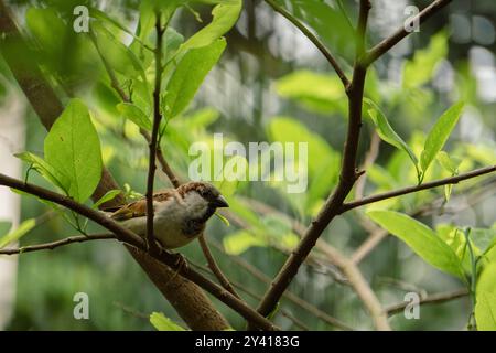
(1) How far off is the sparrow at 173,213 from the thin twig at 153,134?
Solution: 31.8 cm
(2) which one is more distant the sparrow at 173,213 or the thin twig at 153,134
Solution: the sparrow
(3) Determine whether the spot at 82,125 is positioned at a distance of less than 200 cm from the camera.
Solution: yes
(4) is the camera less than 40 cm away from the green leaf at 75,150
Solution: no
(5) From this vantage point, how far off is the spot at 386,8?
Solution: 143.1 cm
(6) How far is the spot at 184,231 from me, looking through this camera?
Solution: 109.0 cm
(7) Between the green leaf at 75,150 and the spot at 184,231, how far is it?
Solution: 22.2 cm
